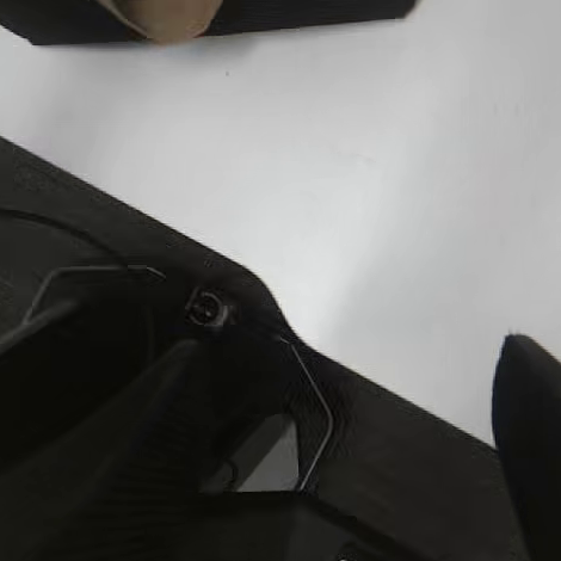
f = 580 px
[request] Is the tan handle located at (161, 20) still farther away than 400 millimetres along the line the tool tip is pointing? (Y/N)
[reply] N
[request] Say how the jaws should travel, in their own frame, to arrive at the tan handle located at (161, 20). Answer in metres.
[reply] 0.093 metres left, 0.062 metres up and 0.227 metres forward
